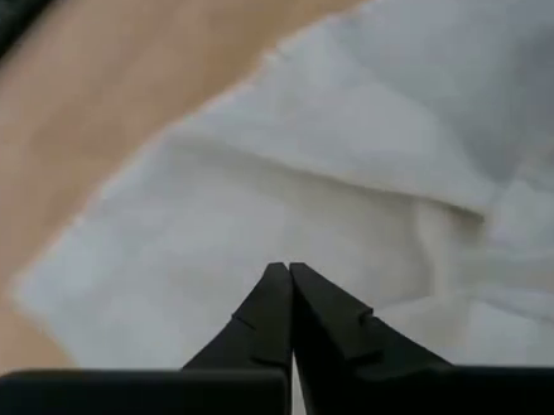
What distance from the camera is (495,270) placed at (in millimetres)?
198

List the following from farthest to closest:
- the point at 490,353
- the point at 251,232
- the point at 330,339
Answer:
the point at 251,232, the point at 490,353, the point at 330,339

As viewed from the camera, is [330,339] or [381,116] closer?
[330,339]

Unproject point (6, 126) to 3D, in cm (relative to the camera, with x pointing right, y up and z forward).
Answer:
(-24.0, 7.2, 34.5)

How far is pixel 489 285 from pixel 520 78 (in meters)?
0.124

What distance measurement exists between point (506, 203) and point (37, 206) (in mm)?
305

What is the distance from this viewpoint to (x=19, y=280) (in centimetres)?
26.9

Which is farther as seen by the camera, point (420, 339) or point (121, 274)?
point (121, 274)

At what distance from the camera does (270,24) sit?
0.315 metres

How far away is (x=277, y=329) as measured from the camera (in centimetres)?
6.8

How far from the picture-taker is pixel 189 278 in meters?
0.238

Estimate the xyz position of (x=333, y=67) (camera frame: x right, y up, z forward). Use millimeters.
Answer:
(37, 94, 280)

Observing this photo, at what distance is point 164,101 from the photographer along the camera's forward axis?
0.308 m

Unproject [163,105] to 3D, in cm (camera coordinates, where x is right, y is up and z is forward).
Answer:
(-8.7, 7.8, 30.7)

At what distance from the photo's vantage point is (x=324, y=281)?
0.302 feet

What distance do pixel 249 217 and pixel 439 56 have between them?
0.155 metres

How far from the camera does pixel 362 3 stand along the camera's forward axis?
30.2cm

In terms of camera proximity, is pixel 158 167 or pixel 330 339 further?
pixel 158 167

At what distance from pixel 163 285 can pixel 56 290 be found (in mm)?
79

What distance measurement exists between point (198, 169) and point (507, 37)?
0.674 feet

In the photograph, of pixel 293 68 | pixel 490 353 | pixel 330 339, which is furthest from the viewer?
pixel 293 68

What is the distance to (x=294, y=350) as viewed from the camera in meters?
0.089
